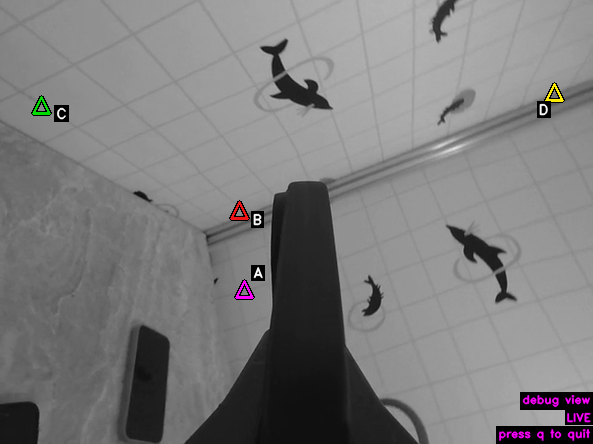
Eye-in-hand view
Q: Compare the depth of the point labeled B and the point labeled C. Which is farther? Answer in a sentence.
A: That's the point labeled B.
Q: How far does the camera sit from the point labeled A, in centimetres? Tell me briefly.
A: Estimated at 85.4 cm.
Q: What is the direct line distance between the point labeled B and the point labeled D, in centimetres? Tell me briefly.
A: About 71.6 cm, straight-line.
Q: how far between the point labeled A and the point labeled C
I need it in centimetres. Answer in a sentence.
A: That's roughly 54.5 cm.
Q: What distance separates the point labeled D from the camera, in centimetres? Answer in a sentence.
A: The camera is 74.4 cm from the point labeled D.
